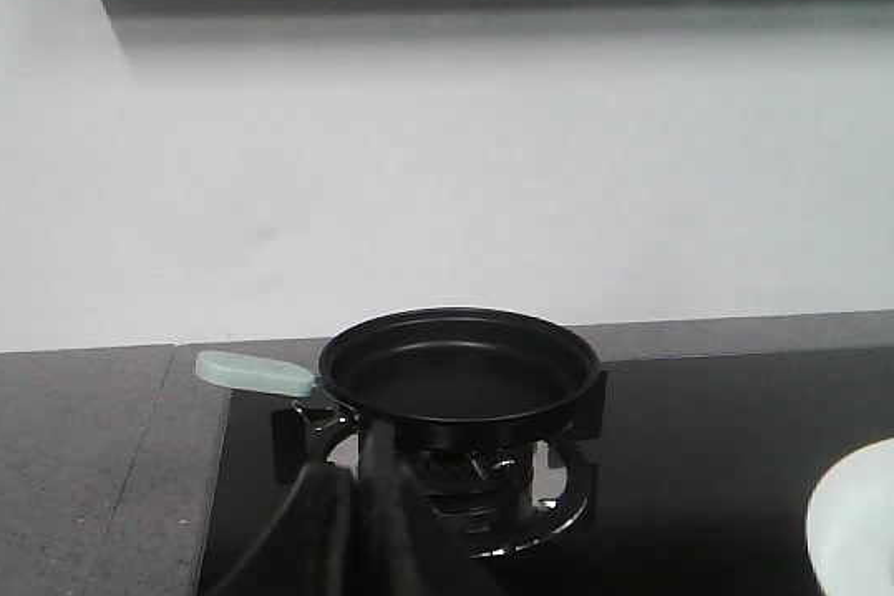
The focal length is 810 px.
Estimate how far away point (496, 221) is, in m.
0.75
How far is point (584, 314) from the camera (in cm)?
79.3
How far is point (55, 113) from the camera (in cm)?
67.6
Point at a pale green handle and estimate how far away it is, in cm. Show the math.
Pixel: (239, 372)
Opposite edges: (195, 364), (313, 384)
Size in pixels = √((313 - 195)² + (384 - 364)²) = 120 px
Actual size ≈ 6.3 cm
Depth = focal length × actual size / size in pixels = 810 × 6.3 / 120 = 42.5 cm
